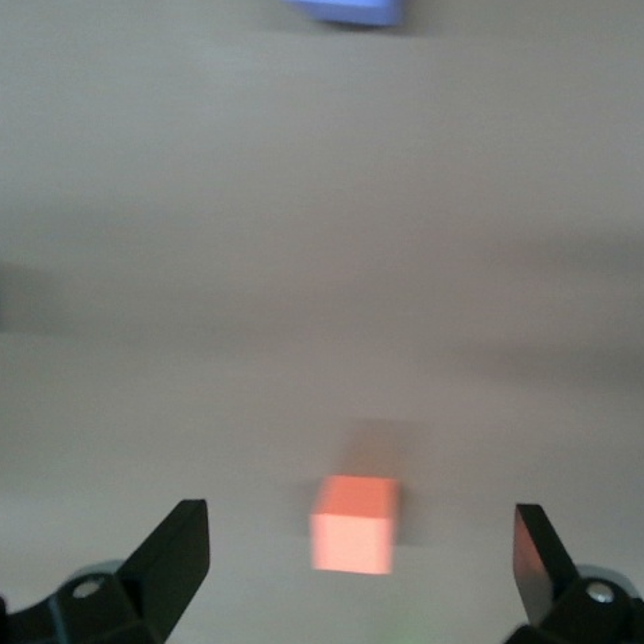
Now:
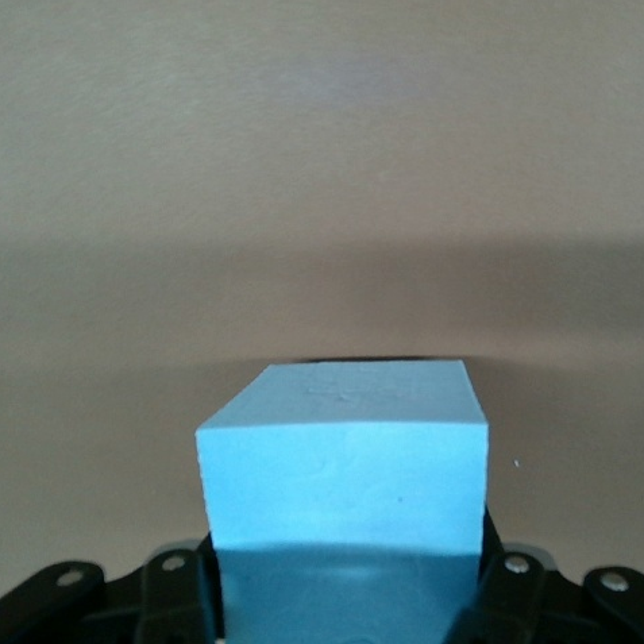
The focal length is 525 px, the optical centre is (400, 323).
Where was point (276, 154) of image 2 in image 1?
[318, 177]
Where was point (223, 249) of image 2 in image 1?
[296, 213]
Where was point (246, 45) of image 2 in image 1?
[308, 135]
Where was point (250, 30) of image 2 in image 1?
[310, 129]
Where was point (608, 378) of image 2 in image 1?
[452, 273]
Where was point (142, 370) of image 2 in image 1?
[259, 263]
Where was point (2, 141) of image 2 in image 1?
[211, 167]
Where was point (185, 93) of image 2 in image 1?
[284, 152]
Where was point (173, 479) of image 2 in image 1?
[269, 312]
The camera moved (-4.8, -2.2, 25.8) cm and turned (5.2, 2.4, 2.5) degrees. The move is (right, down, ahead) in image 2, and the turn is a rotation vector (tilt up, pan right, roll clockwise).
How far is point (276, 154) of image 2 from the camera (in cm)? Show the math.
Same point in image 1: (318, 177)
Lens distortion: small
With the camera's turn undone = (318, 177) rotated by (-5.2, -2.4, -2.5) degrees = (292, 230)
Parallax in y = 230 - 154 = 76 px
Pixels from centre = 230 - 323 = -93 px
Depth = (focal length * move down - pixels from centre * move ahead) / parallax = (525 * (-2.2) - (-93) * 25.8) / 76 = (-1155 - (-2399.4)) / 76 = 1244.4 / 76 = 16.4 cm
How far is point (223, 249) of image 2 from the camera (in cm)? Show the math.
Same point in image 1: (296, 213)
Lens distortion: small
With the camera's turn undone = (296, 213) rotated by (-5.2, -2.4, -2.5) degrees = (271, 266)
Parallax in x = 271 - 223 = 48 px
Pixels from centre = 271 - 400 = -129 px
Depth = (focal length * move right - pixels from centre * move ahead) / parallax = (525 * (-4.8) - (-129) * 25.8) / 48 = (-2520 - (-3328.2)) / 48 = 808.2 / 48 = 16.8 cm
